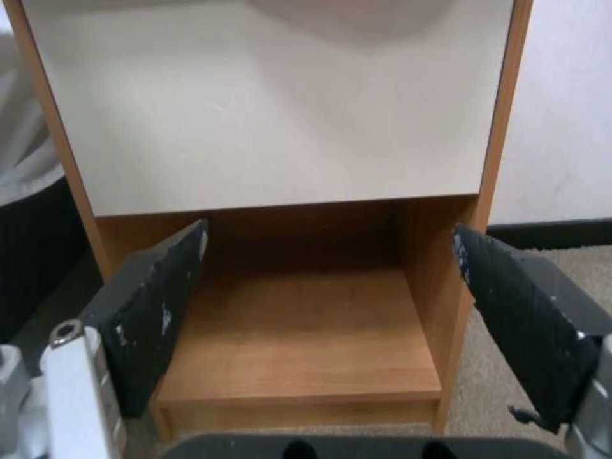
The 3D distance between the spot at pixel (416, 250) and the spot at pixel (523, 83) comes to 31 centimetres.
distance from the spot at pixel (437, 95) to the spot at pixel (98, 185) is roughly 29 centimetres
Comparing the spot at pixel (416, 250) and the spot at pixel (437, 95), the smaller distance from the camera belongs to the spot at pixel (437, 95).
Going straight from the spot at pixel (414, 69) to the spot at pixel (315, 277) covers 36 centimetres.
In the comparison between the spot at pixel (523, 83) and the spot at pixel (414, 69), the closer to the camera is the spot at pixel (414, 69).
Of the spot at pixel (98, 185) and the spot at pixel (258, 407), the one in front from the camera's view is the spot at pixel (98, 185).
